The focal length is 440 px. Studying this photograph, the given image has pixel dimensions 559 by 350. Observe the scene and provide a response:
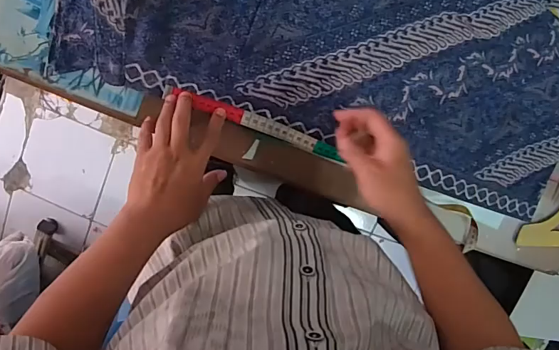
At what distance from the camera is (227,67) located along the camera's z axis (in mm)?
512

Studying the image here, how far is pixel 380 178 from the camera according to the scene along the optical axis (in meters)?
0.43

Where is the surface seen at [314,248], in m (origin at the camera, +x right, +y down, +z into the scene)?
(0.033, 0.069, 0.405)

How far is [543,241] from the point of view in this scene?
0.67m

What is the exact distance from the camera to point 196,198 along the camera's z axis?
489 millimetres

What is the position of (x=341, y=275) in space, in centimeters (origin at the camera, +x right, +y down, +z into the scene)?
(5.5, 8.8, 37.6)

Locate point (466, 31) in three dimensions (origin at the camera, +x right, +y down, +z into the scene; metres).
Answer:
(0.264, -0.187, 0.544)

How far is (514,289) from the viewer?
81.4 centimetres

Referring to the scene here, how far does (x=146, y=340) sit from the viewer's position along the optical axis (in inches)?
12.52

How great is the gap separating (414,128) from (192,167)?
29.8 centimetres

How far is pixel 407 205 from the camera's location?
1.401ft

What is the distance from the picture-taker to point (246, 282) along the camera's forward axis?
1.162 ft

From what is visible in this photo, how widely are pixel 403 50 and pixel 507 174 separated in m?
0.26

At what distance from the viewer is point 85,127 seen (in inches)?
51.31
